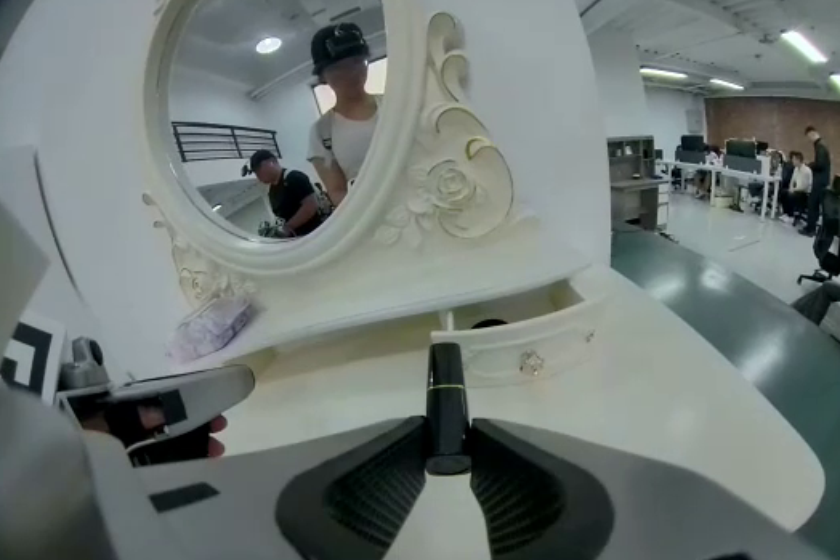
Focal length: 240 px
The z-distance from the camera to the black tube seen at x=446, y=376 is 12.2 cm.
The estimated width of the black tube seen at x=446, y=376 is 1.9 cm.
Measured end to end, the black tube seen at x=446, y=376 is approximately 6.8 cm.
